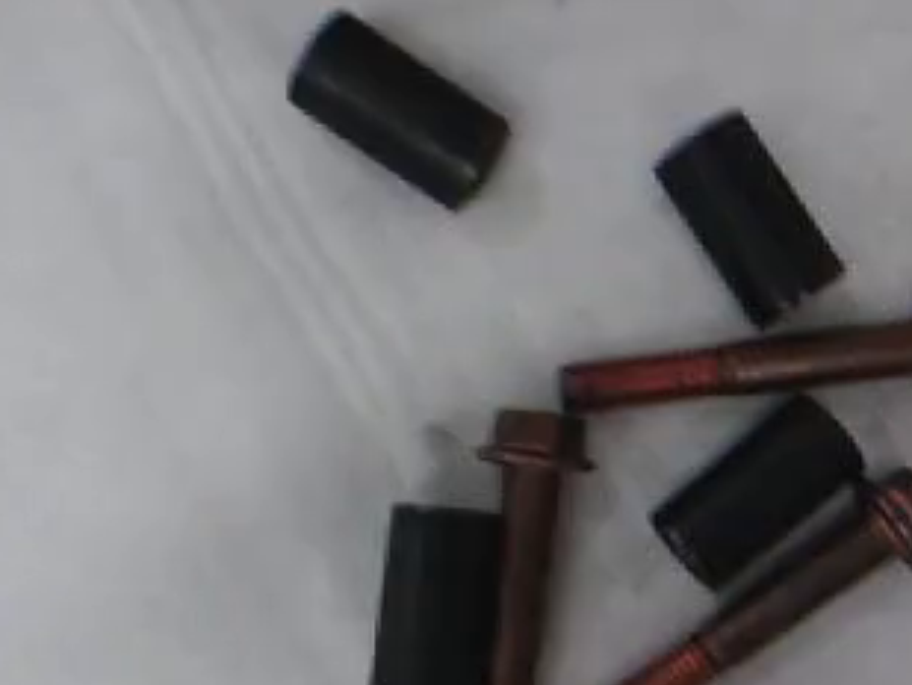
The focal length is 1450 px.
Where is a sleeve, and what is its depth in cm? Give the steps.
Pixel: (429, 609)
Endpoints: (378, 601), (492, 616)
Apparent size = sqrt((492 - 378)^2 + (616 - 601)^2) = 115 px
True size: about 1.9 cm
Distance = focal length * true size / apparent size = 1450 * 1.9 / 115 = 24.0 cm
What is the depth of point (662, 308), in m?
0.253
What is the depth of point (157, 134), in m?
0.246
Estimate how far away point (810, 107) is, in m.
0.254
